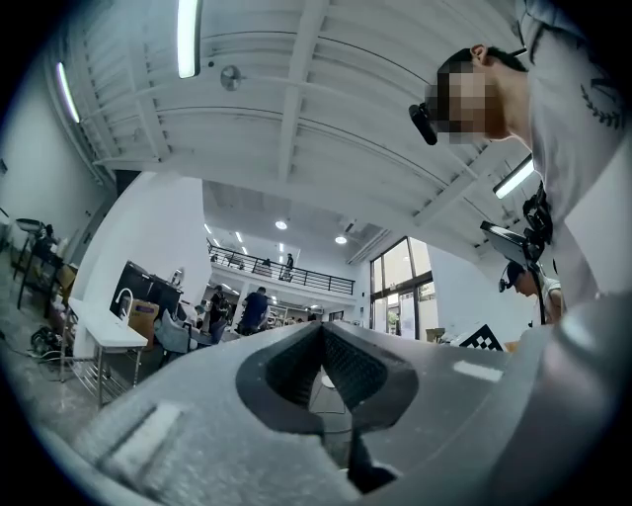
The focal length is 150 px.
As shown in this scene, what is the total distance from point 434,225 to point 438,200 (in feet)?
1.89

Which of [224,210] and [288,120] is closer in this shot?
[288,120]

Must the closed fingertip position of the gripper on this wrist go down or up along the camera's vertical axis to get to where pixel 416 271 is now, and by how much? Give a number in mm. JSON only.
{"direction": "down", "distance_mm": 672}

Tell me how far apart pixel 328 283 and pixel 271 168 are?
6.43 meters

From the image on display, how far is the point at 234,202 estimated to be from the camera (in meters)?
6.71

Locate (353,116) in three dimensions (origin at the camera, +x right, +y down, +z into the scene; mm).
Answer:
(306, -1166, 1041)

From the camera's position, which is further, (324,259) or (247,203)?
(324,259)

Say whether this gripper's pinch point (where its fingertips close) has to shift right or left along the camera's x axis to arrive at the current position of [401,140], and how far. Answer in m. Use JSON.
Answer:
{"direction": "right", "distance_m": 0.784}

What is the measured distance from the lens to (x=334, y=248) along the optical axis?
26.664 ft

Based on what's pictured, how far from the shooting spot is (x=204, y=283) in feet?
13.78

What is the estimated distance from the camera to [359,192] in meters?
1.76

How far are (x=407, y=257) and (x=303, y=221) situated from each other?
4.80m

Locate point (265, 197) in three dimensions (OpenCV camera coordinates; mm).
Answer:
(-2390, -2321, 6335)

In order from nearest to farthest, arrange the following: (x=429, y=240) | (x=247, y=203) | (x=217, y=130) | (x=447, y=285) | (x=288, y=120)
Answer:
1. (x=288, y=120)
2. (x=217, y=130)
3. (x=429, y=240)
4. (x=447, y=285)
5. (x=247, y=203)

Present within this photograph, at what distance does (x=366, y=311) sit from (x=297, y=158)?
6402mm

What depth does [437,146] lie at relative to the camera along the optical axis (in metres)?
1.06

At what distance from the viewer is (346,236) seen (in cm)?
714.9

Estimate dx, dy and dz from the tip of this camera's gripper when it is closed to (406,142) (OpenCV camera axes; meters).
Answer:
(0.839, -1.071, 1.025)

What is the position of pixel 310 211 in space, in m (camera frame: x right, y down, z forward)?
(-0.342, -1.651, 6.611)

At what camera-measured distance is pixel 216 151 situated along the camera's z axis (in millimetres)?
1435

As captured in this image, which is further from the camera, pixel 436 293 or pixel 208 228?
pixel 208 228

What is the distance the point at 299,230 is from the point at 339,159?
21.124 ft

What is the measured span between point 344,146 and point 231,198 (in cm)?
701.7

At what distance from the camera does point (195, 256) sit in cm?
340.1

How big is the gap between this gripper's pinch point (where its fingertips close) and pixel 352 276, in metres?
8.13

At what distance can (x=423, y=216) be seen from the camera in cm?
175.8

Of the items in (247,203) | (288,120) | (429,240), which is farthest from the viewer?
(247,203)
